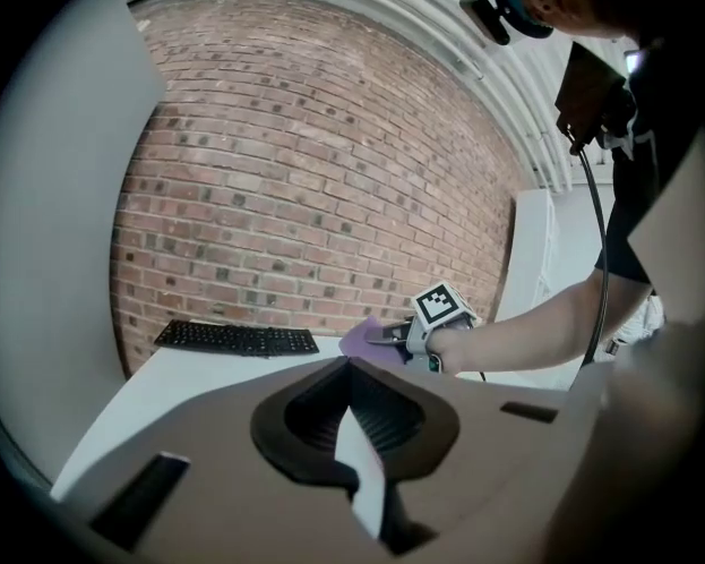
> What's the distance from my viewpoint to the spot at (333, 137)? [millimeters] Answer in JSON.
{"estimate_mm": 489}
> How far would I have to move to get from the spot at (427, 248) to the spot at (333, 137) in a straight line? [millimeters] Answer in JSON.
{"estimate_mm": 605}
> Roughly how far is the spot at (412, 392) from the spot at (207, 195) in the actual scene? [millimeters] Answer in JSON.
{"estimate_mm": 646}
